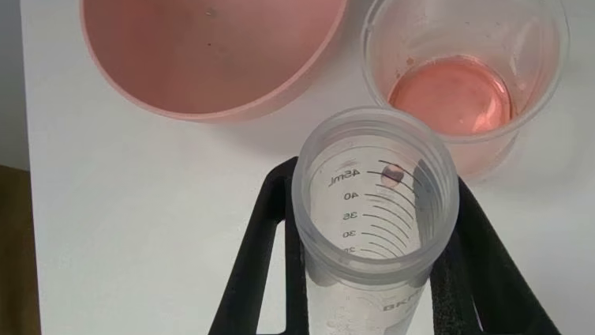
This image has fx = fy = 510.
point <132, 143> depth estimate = 36 cm
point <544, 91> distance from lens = 19 cm
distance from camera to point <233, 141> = 34 cm
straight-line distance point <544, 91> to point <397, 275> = 13 cm
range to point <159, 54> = 32 cm
